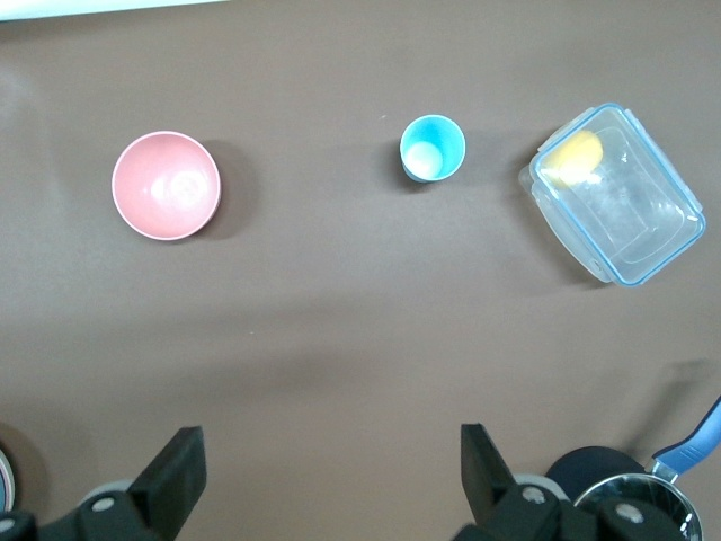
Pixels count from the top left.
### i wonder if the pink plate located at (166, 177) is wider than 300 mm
no

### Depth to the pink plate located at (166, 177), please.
around 0.584 m

